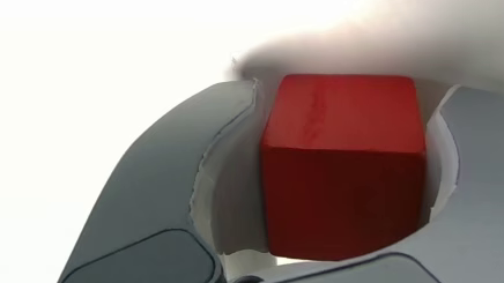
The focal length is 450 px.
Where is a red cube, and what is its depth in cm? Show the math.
Location: (343, 136)
Edge pixels: (261, 167), (424, 167)
Apparent size = 424 − 261 = 163 px
Physical size ≈ 3.8 cm
Distance = focal length × physical size / apparent size = 450 × 3.8 / 163 = 10.5 cm
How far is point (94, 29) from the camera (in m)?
0.145
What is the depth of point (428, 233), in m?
0.065
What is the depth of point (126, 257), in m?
0.072
